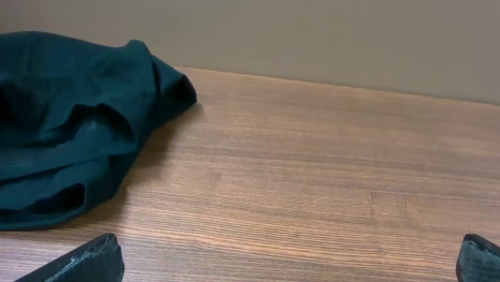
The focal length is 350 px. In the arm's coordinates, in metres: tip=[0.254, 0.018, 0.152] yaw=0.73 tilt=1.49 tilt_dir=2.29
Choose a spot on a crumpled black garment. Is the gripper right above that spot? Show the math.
Crumpled black garment: at (46, 128)
Going straight down, the gripper lands: below the picture
Offset right in the picture ≈ -0.243 m
Offset up in the picture ≈ 0.240 m
Picture right, in the arm's axes = (cos(yaw), sin(yaw)) = (cos(0.73), sin(0.73)) = (0.745, 0.667)
Picture up, in the arm's axes = (-sin(yaw), cos(yaw)) = (-0.667, 0.745)
Move = offset right × picture right + offset up × picture up = -0.243 × (0.745, 0.667) + 0.240 × (-0.667, 0.745) = (-0.341, 0.017) m
New position = tip + move = (0.254, 0.018) + (-0.341, 0.017) = (-0.087, 0.035) m
Length of the move = √((-0.341)² + 0.017²) = 0.341 m
Lined up (within 0.02 m)? 0.341 ≥ 0.02, so no
